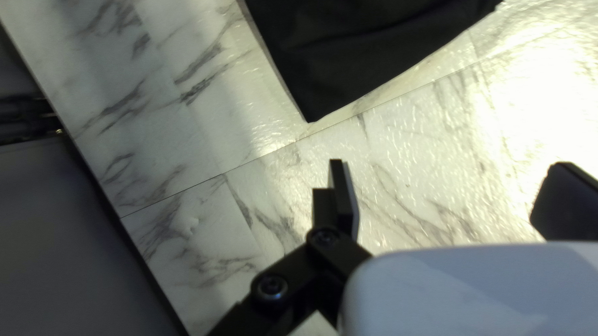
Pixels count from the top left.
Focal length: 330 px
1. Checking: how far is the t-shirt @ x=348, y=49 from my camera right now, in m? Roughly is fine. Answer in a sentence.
The t-shirt @ x=348, y=49 lies at roughly 0.33m from the camera.
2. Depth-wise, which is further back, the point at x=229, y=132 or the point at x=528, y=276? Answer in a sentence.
As for the point at x=229, y=132 and the point at x=528, y=276, the farther away is the point at x=229, y=132.
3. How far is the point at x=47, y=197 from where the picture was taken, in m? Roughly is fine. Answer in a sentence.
The depth of the point at x=47, y=197 is 0.40m.
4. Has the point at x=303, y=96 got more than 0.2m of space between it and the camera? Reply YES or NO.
YES
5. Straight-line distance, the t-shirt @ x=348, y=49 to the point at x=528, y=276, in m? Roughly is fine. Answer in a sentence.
In the real scene, the t-shirt @ x=348, y=49 and the point at x=528, y=276 are separated by 0.29m, point to point.
